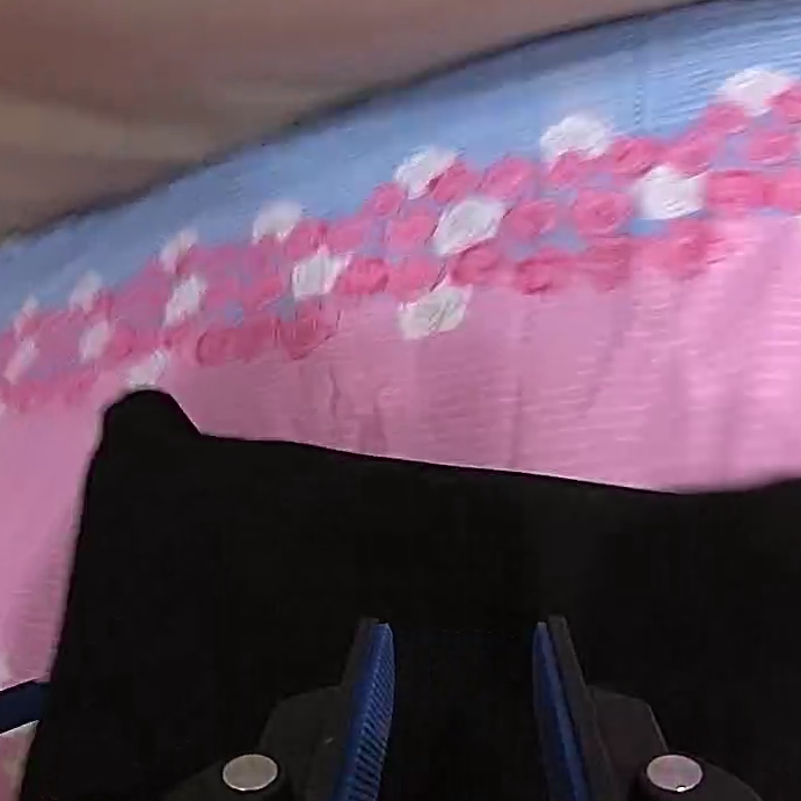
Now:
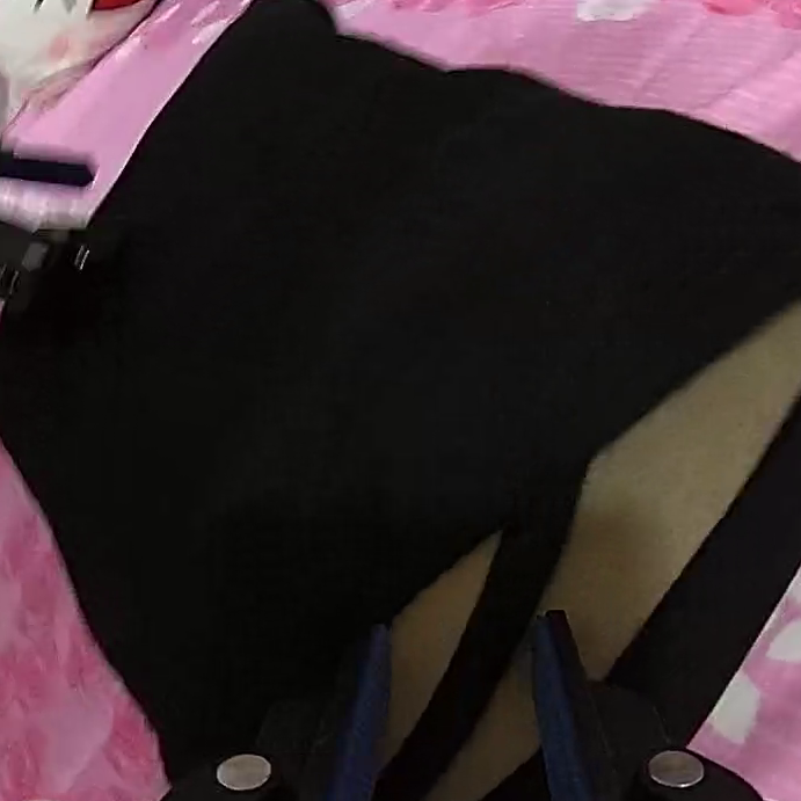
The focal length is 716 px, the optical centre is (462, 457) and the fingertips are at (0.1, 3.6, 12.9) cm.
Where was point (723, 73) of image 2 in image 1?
[580, 365]
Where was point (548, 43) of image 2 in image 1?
[397, 377]
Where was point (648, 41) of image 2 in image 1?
[489, 347]
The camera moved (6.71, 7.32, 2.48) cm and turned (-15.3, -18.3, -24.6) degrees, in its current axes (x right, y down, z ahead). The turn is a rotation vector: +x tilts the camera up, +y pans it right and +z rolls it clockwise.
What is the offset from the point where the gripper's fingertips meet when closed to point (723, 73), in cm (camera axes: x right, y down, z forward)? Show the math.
In image 1: (580, 365)
Lens distortion: too large to triangulate
Depth by eye ≈ 22.0 cm
Right of the camera ≈ 9.5 cm
Down from the camera ≈ -13.9 cm
From the fingertips = (right, down, depth) - fingertips = (9.5, -13.9, 22.0) - (0.1, 3.6, 12.9) = (9.4, -17.5, 9.1) cm
Between the fingers? no
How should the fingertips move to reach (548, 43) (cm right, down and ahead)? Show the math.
In image 1: (397, 377)
Lens distortion: too large to triangulate
Depth by eye ≈ 27.2 cm
Right of the camera ≈ 3.7 cm
Down from the camera ≈ -18.0 cm
From the fingertips = (right, down, depth) - fingertips = (3.7, -18.0, 27.2) - (0.1, 3.6, 12.9) = (3.6, -21.6, 14.3) cm
Between the fingers? no
